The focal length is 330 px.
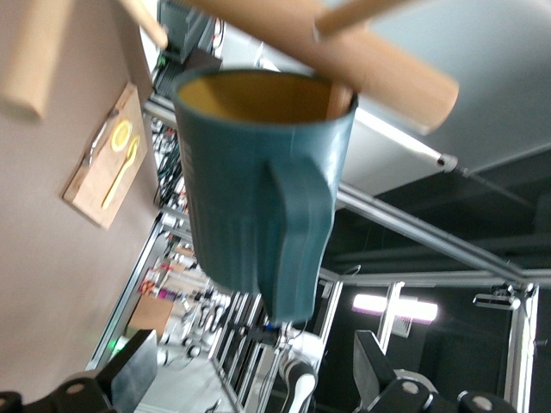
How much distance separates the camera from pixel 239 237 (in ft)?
0.532

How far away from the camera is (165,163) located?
1.359 m

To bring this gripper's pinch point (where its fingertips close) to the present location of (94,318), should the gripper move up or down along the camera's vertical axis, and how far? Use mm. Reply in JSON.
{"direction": "down", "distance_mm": 376}

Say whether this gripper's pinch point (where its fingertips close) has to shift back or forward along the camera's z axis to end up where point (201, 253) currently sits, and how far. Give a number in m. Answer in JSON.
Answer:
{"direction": "forward", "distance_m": 0.021}

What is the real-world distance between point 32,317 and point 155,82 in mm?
553

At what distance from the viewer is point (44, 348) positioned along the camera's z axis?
81.9 cm

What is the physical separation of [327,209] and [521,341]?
1.058m

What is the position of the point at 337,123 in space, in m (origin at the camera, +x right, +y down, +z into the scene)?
(0.025, -0.036, 0.139)

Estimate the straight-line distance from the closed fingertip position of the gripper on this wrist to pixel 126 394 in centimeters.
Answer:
6.3

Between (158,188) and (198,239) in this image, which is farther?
(158,188)

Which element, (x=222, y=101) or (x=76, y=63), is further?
(x=76, y=63)

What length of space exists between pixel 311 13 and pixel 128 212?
1.103 m

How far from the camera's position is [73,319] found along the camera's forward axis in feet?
3.236

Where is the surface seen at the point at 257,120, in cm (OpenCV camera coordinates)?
(-1.1, -4.9, 18.0)

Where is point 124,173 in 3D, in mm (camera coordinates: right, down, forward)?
(-355, -85, 767)

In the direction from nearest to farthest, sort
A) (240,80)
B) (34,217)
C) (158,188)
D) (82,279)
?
(240,80) < (34,217) < (82,279) < (158,188)

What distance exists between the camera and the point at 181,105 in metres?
0.138

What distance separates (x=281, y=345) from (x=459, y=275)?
69.3 cm

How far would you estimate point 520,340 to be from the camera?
0.903 metres

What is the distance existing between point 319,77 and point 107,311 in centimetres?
174.0

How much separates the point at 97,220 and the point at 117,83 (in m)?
0.315

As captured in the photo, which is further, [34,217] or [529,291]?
[529,291]

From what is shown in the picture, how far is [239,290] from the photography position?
184mm

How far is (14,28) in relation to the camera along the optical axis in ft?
0.951

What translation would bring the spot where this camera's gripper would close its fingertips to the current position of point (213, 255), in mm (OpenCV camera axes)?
(-24, -38, 13)

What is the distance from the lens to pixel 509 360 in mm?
913

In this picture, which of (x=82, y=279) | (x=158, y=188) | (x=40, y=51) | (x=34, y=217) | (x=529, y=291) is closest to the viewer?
(x=40, y=51)
